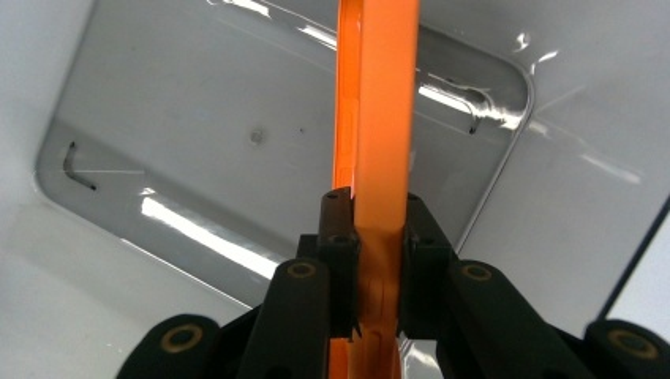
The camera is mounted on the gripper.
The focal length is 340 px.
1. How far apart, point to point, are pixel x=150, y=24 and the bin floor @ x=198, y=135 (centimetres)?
6.3cm
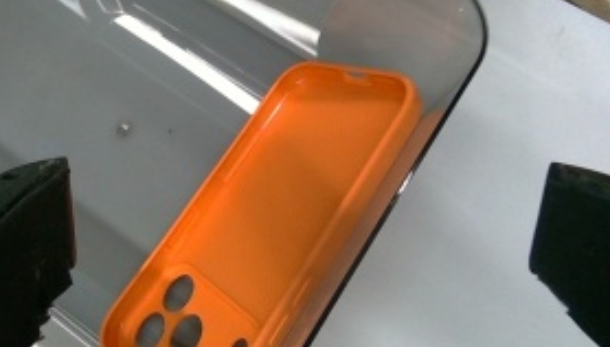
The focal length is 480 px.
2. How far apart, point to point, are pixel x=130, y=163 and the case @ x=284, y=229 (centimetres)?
8.0cm
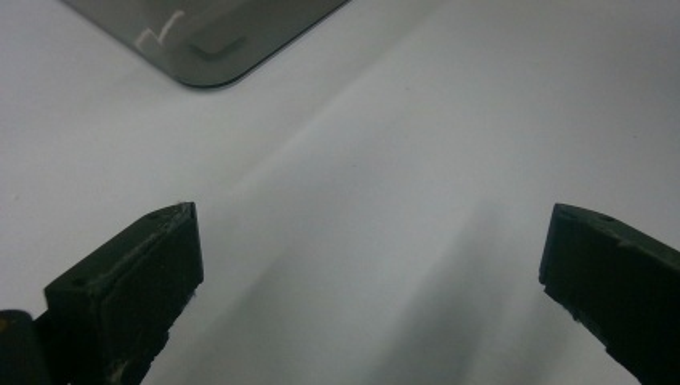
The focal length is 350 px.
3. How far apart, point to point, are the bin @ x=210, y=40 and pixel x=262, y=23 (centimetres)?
2.8cm
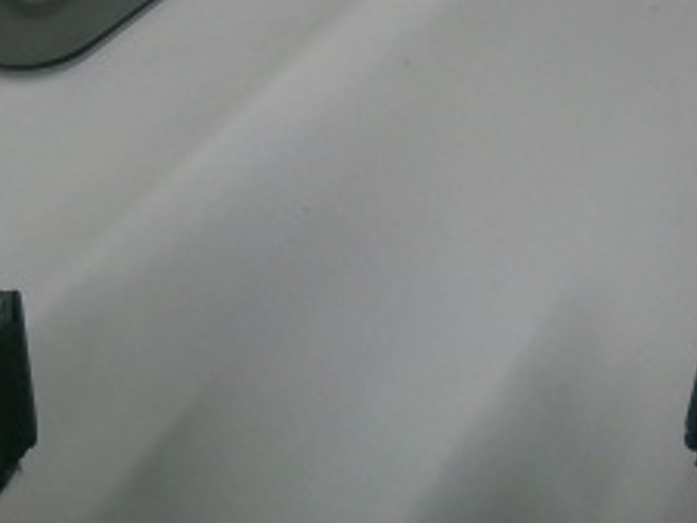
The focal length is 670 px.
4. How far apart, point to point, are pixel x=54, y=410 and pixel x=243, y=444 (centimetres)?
3.6cm
